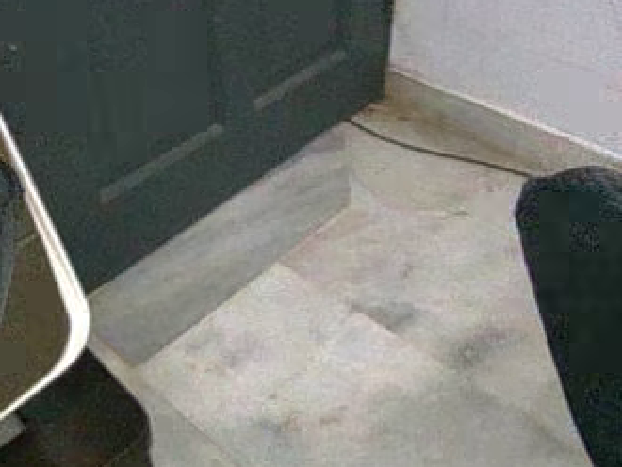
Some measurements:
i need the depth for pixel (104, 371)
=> Approx. 22 inches
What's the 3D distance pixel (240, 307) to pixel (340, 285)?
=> Approx. 6 inches
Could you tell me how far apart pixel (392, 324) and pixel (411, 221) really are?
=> Approx. 9 inches
